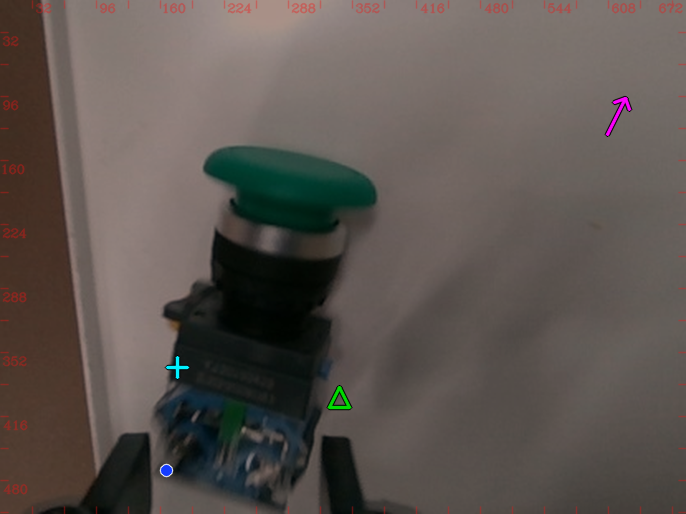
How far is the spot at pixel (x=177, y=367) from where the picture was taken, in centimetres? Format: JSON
{"value_cm": 14.9}
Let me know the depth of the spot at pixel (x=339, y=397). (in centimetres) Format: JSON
{"value_cm": 18.8}
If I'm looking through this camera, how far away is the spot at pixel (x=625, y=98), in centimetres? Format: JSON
{"value_cm": 15.9}
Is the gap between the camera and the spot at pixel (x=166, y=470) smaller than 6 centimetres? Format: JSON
{"value": false}
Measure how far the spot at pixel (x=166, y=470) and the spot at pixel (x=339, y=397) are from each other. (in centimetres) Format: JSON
{"value_cm": 5.6}
